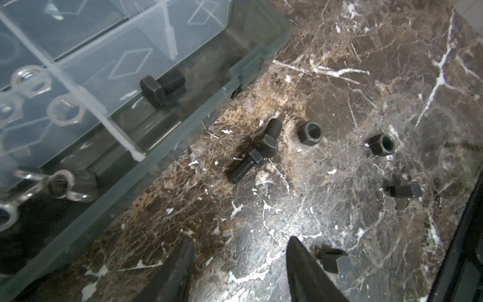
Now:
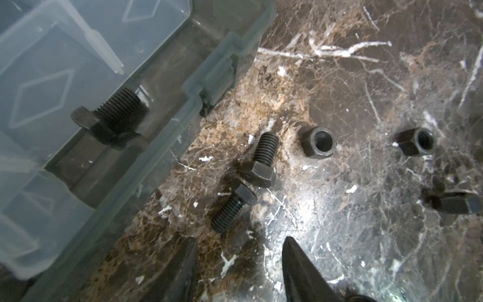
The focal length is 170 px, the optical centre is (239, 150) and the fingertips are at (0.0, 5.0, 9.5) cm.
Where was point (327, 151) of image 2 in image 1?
[316, 138]
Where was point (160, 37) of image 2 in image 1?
[203, 39]
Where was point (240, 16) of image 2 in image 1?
[264, 34]
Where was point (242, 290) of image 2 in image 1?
[245, 231]
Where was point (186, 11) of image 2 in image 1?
[223, 24]
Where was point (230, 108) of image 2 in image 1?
[248, 98]
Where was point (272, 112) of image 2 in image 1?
[278, 106]
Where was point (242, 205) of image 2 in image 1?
[252, 165]
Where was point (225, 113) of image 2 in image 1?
[243, 101]
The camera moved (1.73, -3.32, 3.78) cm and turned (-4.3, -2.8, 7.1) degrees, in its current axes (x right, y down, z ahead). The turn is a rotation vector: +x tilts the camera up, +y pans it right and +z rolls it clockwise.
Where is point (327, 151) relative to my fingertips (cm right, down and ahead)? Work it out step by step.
Match in image 1: (316, 138)
Lens distortion: small
Without the rotation = (316, 138) rotated by (4.3, 2.8, -7.1) degrees = (324, 114)
Disparity in y = 114 - 151 = -37 px
Pixels from centre = 114 - 150 = -36 px
Depth = (focal length * move down - pixels from centre * move ahead) / disparity = (170 * (-3.32) - (-36) * 3.78) / (-37) = (-564.4 - (-136.08)) / (-37) = -428.32 / (-37) = 11.6 cm
Right of the camera = (x - centre x) * depth / focal length = (327 - 239) * 11.6 / 170 = 6.0 cm
Down from the camera = (y - centre y) * depth / focal length = (151 - 150) * 11.6 / 170 = 0.1 cm
Offset = (right, down, depth) - fingertips = (6.0, 0.1, 11.6) - (0.0, 5.0, 9.5) = (6.0, -4.9, 2.1) cm
Between the fingers? no
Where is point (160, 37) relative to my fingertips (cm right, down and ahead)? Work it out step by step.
Match in image 1: (203, 39)
Lens distortion: small
Without the rotation = (203, 39) rotated by (4.3, 2.8, -7.1) degrees = (195, 26)
Disparity in x = 195 - 160 = 35 px
Pixels from centre = 195 - 239 = -44 px
Depth = (focal length * move right - pixels from centre * move ahead) / disparity = (170 * 1.73 - (-44) * 3.78) / 35 = (294.1 - (-166.32)) / 35 = 460.42 / 35 = 13.2 cm
Right of the camera: about -6.1 cm
Down from the camera: about -8.2 cm
Offset = (right, down, depth) - fingertips = (-6.1, -8.2, 13.2) - (0.0, 5.0, 9.5) = (-6.1, -13.2, 3.7) cm
Between the fingers? no
